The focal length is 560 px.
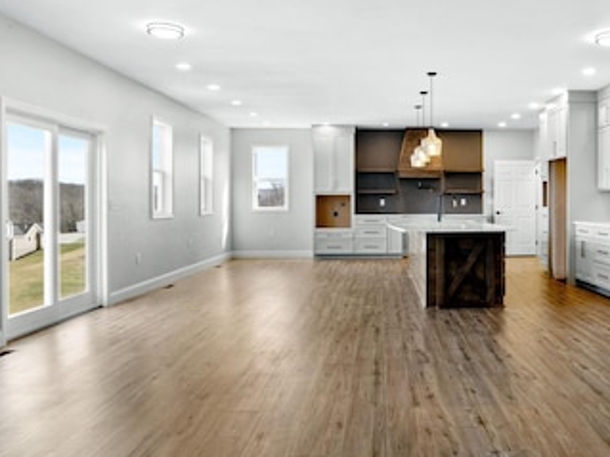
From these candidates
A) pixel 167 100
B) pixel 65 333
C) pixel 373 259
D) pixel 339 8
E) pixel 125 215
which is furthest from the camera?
pixel 373 259

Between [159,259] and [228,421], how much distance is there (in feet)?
19.5

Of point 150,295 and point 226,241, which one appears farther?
point 226,241

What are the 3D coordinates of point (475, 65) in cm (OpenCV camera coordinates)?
(203, -194, 648)

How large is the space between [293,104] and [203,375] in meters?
6.18

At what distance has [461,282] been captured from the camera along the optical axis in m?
6.32

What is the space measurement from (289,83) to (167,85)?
5.57ft

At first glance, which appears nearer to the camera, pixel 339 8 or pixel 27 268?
pixel 339 8

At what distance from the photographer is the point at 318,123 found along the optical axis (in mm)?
11588

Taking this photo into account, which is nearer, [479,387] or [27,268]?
[479,387]

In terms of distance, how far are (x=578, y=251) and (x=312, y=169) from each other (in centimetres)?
612

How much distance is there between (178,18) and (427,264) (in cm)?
352

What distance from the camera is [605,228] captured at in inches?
259

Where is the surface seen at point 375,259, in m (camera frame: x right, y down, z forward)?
(1.55, 0.65, 11.98)

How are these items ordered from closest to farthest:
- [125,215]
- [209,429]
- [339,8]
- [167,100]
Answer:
[209,429] → [339,8] → [125,215] → [167,100]

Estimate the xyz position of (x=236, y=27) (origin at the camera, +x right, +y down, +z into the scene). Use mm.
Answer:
(-595, -1862, 5473)

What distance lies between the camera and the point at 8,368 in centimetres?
464

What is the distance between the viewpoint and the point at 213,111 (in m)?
10.5

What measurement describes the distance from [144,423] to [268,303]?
3.79m

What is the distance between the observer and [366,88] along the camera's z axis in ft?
26.2

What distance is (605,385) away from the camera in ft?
10.9

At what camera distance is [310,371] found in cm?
403

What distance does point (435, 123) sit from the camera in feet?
36.9
